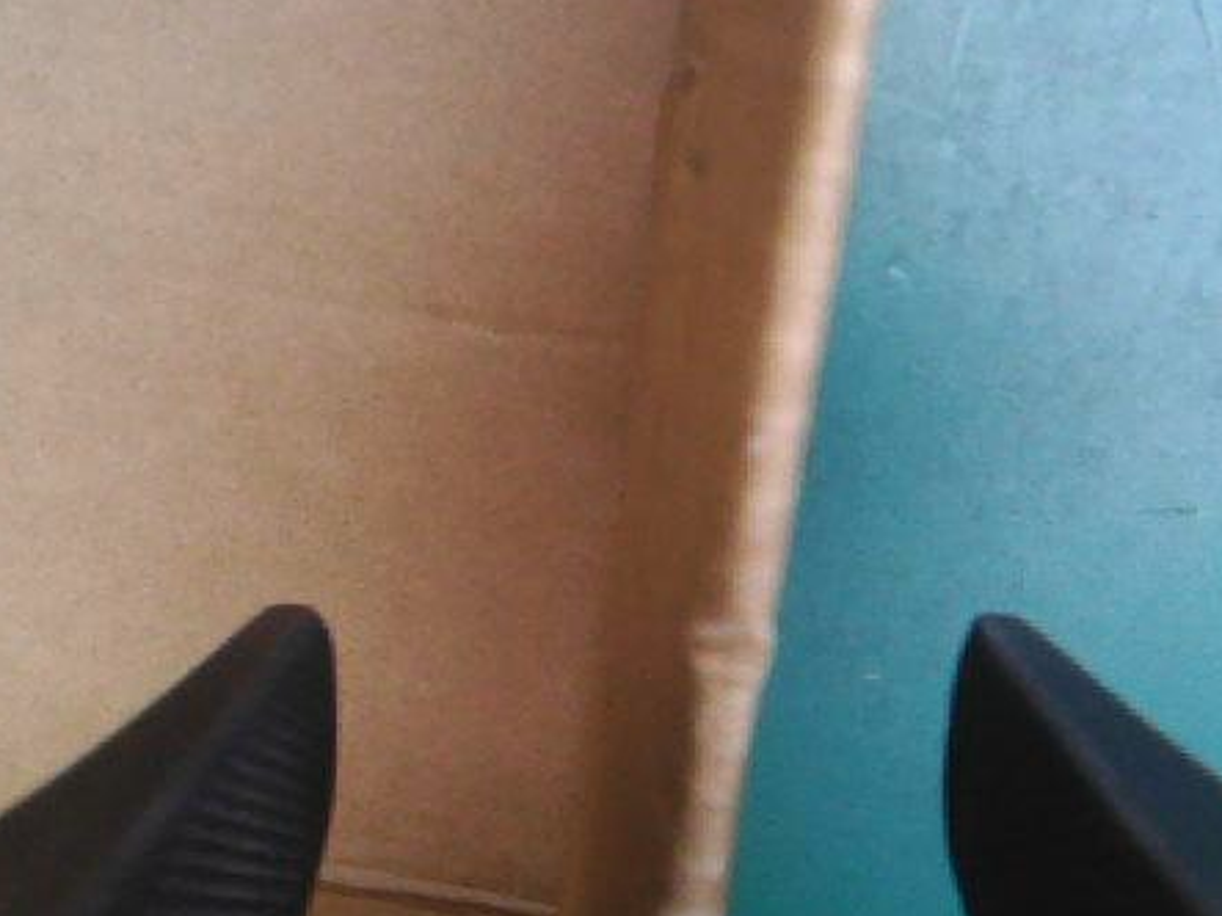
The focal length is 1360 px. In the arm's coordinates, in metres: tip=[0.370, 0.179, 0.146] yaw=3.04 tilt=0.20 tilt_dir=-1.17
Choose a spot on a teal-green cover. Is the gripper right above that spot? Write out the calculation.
Teal-green cover: at (1165, 398)
Going straight down, the gripper lands at: (677, 510)
Gap right in the image ≈ 0.062 m
Gap up in the image ≈ 0.017 m
Image right, in the arm's axes = (cos(yaw), sin(yaw)) = (cos(3.04), sin(3.04)) = (-0.995, 0.101)
Image up, in the arm's axes = (-sin(yaw), cos(yaw)) = (-0.101, -0.995)
Move = gap right × image right + gap up × image up = 0.062 × (-0.995, 0.101) + 0.017 × (-0.101, -0.995) = (-0.063, -0.011) m
New position = tip + move = (0.370, 0.179) + (-0.063, -0.011) = (0.307, 0.168) m
Distance to move = √((-0.063)² + (-0.011)²) = 0.064 m
Lined up (within 0.02 m)? 0.064 ≥ 0.02, so no
